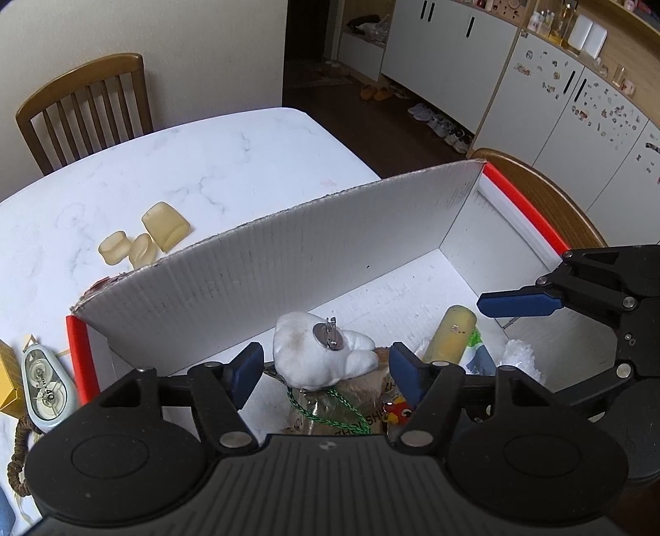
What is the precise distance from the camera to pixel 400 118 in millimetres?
2009

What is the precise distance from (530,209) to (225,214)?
0.875 feet

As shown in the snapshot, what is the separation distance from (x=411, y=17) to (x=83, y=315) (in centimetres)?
241.3

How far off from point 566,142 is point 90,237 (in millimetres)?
1834

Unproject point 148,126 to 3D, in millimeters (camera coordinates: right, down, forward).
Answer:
(-590, -489, 811)

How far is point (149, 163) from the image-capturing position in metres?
0.32

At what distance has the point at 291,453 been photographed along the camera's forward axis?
54 millimetres

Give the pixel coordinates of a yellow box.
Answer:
(8, 384)

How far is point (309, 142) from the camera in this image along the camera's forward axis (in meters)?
0.37

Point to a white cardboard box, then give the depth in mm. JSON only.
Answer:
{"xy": [289, 264], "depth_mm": 177}

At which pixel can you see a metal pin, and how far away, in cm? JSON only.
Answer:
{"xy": [328, 335], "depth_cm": 15.6}

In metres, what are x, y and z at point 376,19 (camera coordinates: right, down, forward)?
(0.432, -2.235, 1.998)

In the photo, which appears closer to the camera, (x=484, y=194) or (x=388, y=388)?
(x=388, y=388)

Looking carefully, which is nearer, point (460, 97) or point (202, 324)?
point (202, 324)

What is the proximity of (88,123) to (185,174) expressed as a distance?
82.5 cm

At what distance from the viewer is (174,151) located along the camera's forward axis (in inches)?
13.34

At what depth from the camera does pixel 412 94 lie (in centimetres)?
208.1

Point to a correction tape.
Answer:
(43, 384)

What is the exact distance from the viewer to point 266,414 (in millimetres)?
190

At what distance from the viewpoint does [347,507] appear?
40 millimetres

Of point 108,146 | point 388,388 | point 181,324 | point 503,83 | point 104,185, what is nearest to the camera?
point 181,324
